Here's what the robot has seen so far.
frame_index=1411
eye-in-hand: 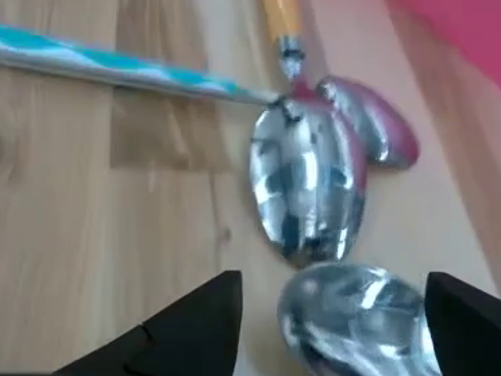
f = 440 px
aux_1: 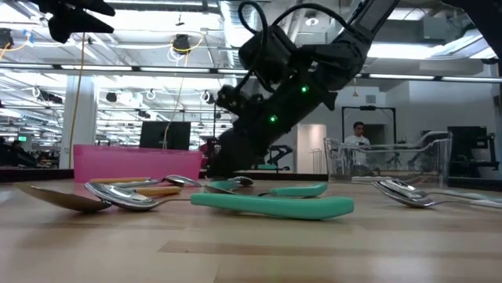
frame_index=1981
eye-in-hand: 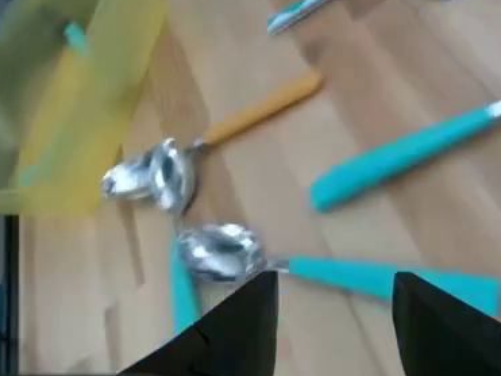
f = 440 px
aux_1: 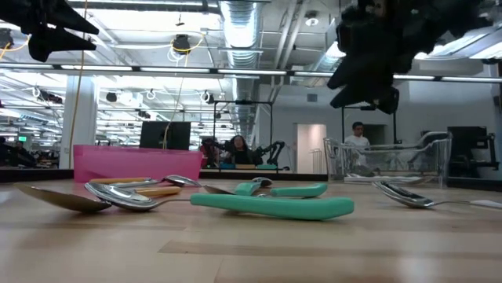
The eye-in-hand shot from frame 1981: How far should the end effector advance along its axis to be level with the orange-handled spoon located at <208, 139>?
Around 231 mm to go.
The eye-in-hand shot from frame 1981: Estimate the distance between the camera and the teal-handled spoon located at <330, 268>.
Roughly 235 mm.
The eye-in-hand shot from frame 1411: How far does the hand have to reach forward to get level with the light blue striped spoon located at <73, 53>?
Close to 59 mm.
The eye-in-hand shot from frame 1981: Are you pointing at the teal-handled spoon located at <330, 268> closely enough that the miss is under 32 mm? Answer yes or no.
no
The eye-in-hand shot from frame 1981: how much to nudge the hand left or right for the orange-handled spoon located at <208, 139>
76 mm left.
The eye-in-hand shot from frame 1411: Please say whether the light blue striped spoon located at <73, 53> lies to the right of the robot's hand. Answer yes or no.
no
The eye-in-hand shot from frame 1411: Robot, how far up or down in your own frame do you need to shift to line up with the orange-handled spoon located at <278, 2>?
Shift 77 mm up to line up.
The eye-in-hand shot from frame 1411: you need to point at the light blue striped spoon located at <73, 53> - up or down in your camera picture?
Camera frame says up.
